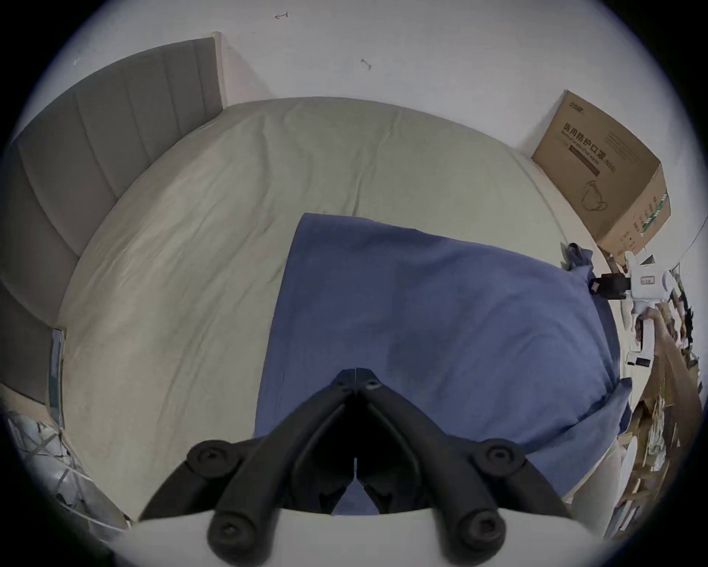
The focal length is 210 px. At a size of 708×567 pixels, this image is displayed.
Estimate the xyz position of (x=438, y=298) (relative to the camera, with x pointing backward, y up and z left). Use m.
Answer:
(-0.191, -0.013, -0.081)

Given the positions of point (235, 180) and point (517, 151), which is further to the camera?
point (517, 151)

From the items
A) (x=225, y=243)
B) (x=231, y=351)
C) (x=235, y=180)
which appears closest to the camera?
(x=231, y=351)

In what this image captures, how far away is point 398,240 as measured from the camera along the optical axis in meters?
0.22

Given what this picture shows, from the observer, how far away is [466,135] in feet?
1.81

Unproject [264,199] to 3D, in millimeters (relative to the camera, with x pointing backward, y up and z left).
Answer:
(-236, 108, 114)

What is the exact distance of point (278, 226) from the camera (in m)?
0.21

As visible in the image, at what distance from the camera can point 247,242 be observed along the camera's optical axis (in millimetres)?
200

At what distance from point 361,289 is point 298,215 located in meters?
0.12

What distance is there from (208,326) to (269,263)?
8.1cm

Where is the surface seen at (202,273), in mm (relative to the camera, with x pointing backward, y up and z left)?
(-175, 11, 152)

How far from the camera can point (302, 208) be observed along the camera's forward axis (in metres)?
0.23

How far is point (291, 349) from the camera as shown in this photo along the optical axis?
15.4 centimetres

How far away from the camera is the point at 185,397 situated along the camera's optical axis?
117 millimetres

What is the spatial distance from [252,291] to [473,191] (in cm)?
38.0

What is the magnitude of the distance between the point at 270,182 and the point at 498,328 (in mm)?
335

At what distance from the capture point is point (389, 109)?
0.56 meters

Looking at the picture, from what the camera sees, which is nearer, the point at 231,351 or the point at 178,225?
the point at 231,351

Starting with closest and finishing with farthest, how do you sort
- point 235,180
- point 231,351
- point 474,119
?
point 231,351 < point 235,180 < point 474,119

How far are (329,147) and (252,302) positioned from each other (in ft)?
1.02

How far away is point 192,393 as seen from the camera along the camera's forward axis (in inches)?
4.76

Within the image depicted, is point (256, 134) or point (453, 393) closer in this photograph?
point (453, 393)

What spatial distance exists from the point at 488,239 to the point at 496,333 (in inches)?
5.40
